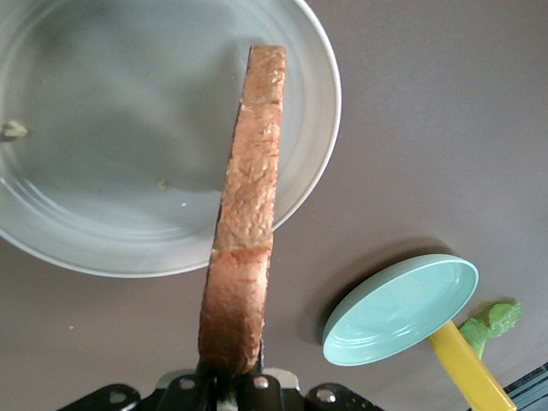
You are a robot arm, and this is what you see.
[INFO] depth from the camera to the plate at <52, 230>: 8.6 inches
